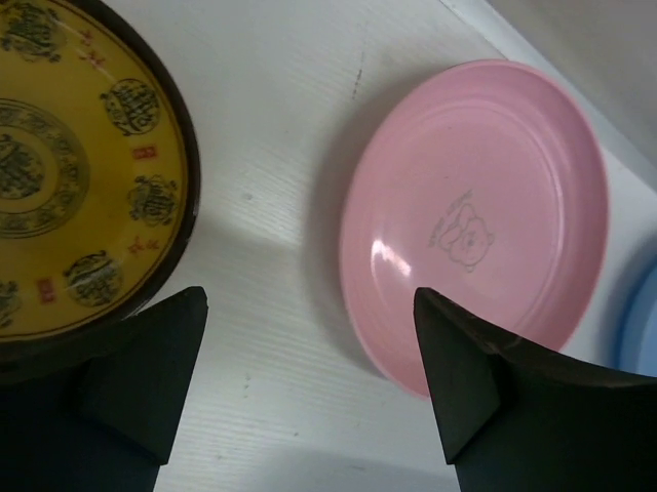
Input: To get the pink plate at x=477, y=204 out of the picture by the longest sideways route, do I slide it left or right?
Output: left
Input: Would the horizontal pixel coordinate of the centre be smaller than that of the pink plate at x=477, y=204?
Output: yes
